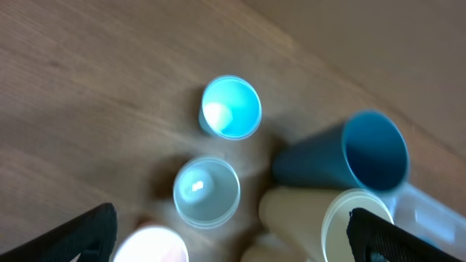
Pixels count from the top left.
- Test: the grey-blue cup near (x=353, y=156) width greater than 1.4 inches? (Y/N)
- Y
